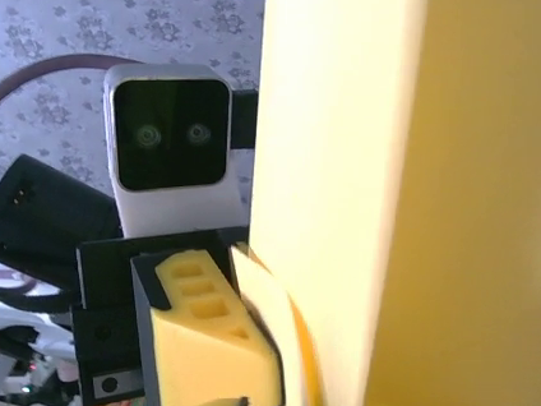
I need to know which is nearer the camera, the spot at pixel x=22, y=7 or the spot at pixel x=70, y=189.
the spot at pixel x=70, y=189
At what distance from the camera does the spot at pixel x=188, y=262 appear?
16.7 cm
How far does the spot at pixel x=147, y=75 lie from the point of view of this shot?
17.4 cm
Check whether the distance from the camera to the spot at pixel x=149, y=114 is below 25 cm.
yep
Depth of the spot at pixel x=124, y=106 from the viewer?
17.2 cm
